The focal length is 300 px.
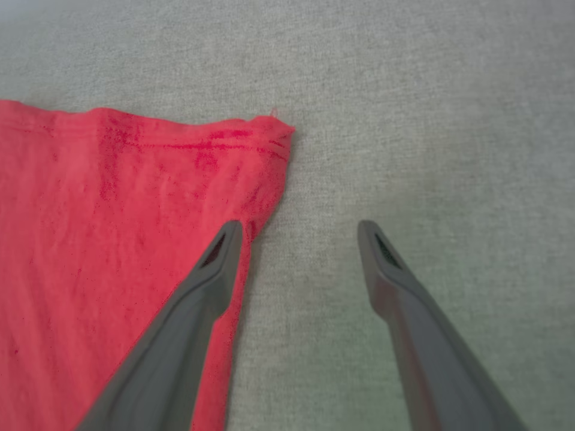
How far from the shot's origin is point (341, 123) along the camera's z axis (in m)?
0.144

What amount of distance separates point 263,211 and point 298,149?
0.117ft

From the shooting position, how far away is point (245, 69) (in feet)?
0.542

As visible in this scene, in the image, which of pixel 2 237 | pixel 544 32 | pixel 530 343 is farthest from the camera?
pixel 2 237

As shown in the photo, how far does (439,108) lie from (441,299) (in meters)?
0.089

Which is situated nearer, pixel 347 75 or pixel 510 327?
pixel 510 327

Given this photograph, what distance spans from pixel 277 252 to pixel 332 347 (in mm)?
47

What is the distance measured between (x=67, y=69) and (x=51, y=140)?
0.058 m

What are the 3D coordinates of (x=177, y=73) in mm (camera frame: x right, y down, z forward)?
(-66, -86, 175)

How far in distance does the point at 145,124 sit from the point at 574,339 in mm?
228

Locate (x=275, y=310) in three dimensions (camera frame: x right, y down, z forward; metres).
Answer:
(-0.005, 0.042, 0.129)

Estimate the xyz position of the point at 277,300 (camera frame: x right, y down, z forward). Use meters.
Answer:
(-0.005, 0.037, 0.130)

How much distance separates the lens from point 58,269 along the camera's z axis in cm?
15.8

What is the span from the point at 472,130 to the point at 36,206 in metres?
0.241

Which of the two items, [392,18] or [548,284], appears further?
[392,18]

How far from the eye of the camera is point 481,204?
4.82 inches

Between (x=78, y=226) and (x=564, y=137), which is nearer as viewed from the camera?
(x=564, y=137)

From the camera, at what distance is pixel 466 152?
129mm

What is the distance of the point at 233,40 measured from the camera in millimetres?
174

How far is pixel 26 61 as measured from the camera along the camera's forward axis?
0.713 feet

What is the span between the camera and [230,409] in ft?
0.409

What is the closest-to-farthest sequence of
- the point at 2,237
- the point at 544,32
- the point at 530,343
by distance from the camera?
1. the point at 530,343
2. the point at 544,32
3. the point at 2,237

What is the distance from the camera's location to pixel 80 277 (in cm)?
15.4
